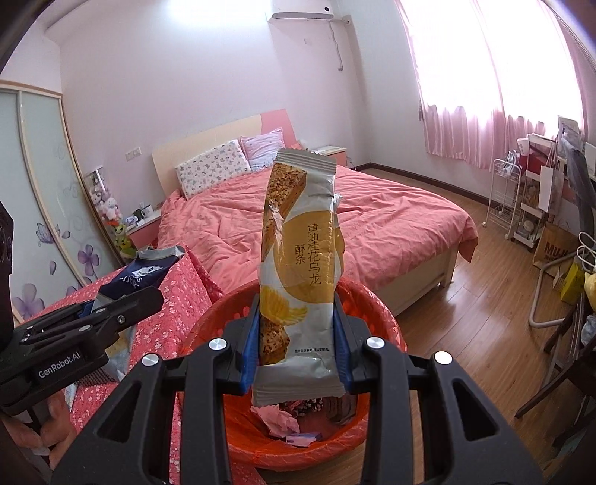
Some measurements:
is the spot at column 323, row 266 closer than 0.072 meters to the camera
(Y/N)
N.

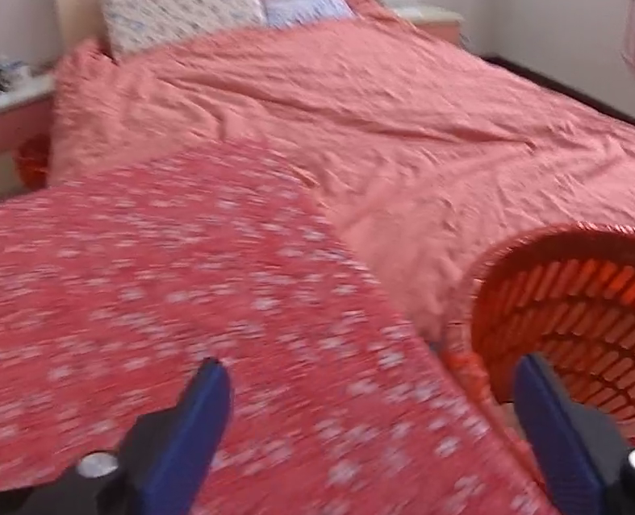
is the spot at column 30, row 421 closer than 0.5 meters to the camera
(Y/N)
Y.

